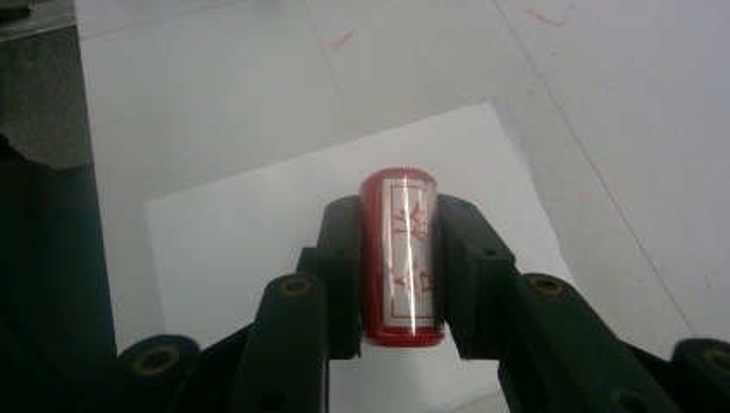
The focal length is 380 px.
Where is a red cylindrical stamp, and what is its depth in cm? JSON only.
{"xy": [402, 277], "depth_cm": 8.6}
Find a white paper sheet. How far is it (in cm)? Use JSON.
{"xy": [235, 228], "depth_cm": 14.5}
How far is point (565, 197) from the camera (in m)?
0.153
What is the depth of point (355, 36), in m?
0.178
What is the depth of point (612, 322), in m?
0.138
